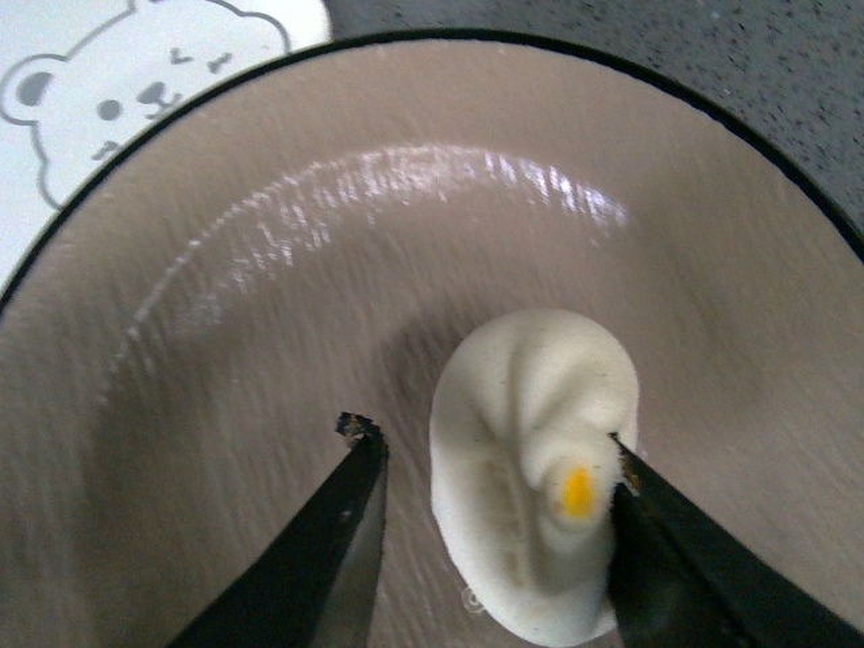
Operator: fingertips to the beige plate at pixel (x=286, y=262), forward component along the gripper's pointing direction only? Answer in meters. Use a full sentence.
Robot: Projected onto the approach axis, the distance from the fingertips to the beige plate at pixel (x=286, y=262) comes to 0.064 meters.
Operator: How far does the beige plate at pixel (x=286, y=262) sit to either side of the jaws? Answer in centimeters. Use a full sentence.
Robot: The lateral shift required before the jaws line up with the beige plate at pixel (x=286, y=262) is 4.9 centimeters left.
